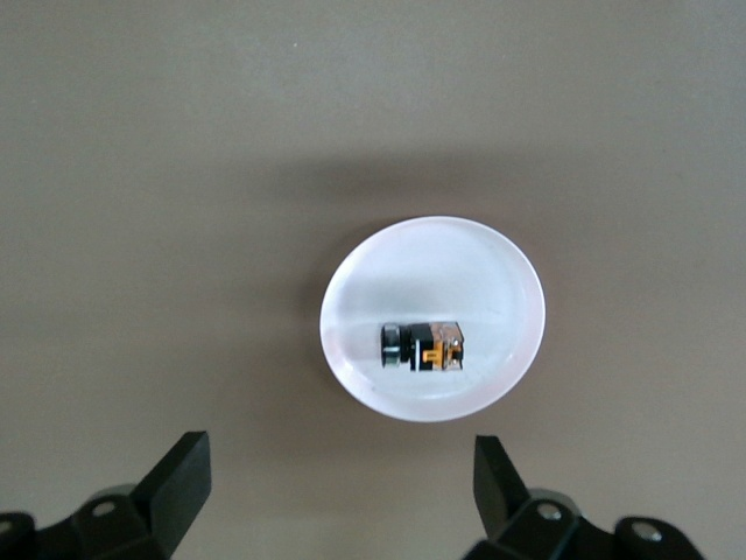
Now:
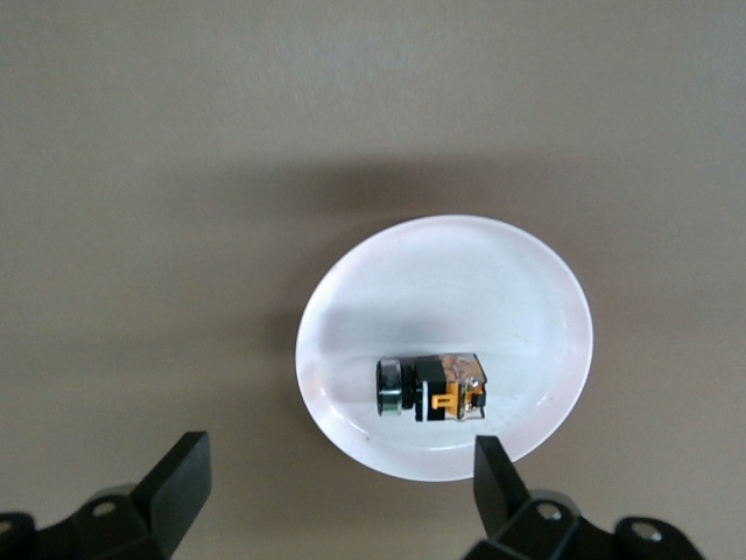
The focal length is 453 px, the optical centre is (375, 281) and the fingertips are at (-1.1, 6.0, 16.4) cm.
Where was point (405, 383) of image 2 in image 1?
[402, 342]
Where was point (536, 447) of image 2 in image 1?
[502, 395]
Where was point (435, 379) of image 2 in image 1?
[425, 339]
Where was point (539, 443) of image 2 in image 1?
[504, 393]
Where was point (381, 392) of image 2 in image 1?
[385, 350]
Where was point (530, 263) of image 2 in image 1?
[499, 252]
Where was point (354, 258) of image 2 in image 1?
[364, 248]
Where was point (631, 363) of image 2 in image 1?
[578, 331]
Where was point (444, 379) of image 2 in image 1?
[432, 339]
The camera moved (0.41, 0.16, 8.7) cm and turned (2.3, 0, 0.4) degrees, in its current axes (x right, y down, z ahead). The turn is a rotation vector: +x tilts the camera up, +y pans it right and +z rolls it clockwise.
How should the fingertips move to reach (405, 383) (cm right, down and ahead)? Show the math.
Same point in image 1: (402, 342)
Lens distortion: small
With the camera's turn undone = (402, 342) rotated by (-2.3, 0, -0.4) degrees = (403, 360)
Shift in y = 360 − 383 = -23 px
Pixels from centre = 360 − 281 = 79 px
Depth = (focal length × move down − pixels from centre × move ahead) / shift = (453 × 0.16 − 79 × 8.7) / (-23) = (72.48 − 687.3) / (-23) = -614.82 / (-23) = 26.7 cm
Right of the camera = (x − centre x) × depth / focal length = (405 − 375) × 26.7 / 453 = 1.8 cm
Down from the camera = (y − centre y) × depth / focal length = (383 − 281) × 26.7 / 453 = 6.0 cm
Offset = (right, down, depth) − fingertips = (1.8, 6.0, 26.7) − (-1.1, 6.0, 16.4) = (2.9, 0.0, 10.3) cm
Would the fingertips close on that exact spot? no
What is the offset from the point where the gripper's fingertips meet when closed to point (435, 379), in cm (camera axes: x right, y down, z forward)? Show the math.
Same point in image 1: (425, 339)
Lens distortion: small
With the camera's turn undone = (425, 339) rotated by (-2.3, 0, -0.4) degrees = (426, 357)
Shift in y = 357 − 379 = -22 px
Pixels from centre = 357 − 281 = 76 px
Depth = (focal length × move down − pixels from centre × move ahead) / shift = (453 × 0.16 − 76 × 8.7) / (-22) = (72.48 − 661.2) / (-22) = -588.72 / (-22) = 26.8 cm
Right of the camera = (x − centre x) × depth / focal length = (435 − 375) × 26.8 / 453 = 3.5 cm
Down from the camera = (y − centre y) × depth / focal length = (379 − 281) × 26.8 / 453 = 5.8 cm
Offset = (right, down, depth) − fingertips = (3.5, 5.8, 26.8) − (-1.1, 6.0, 16.4) = (4.6, -0.2, 10.4) cm
Would the fingertips close on that exact spot? no
